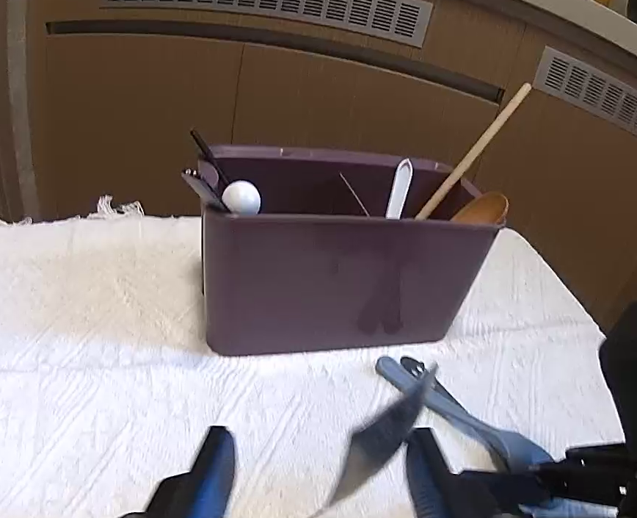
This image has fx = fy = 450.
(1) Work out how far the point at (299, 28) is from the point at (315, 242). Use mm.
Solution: Best guess: 585 millimeters.
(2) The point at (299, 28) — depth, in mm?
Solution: Depth: 686 millimeters.
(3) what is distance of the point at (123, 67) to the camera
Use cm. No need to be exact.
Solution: I'd say 76 centimeters.
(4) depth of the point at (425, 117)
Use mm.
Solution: I'd say 730 millimeters.
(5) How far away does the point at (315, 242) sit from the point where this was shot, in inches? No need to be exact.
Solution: 9 inches or so.
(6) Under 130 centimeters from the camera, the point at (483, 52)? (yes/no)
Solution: yes
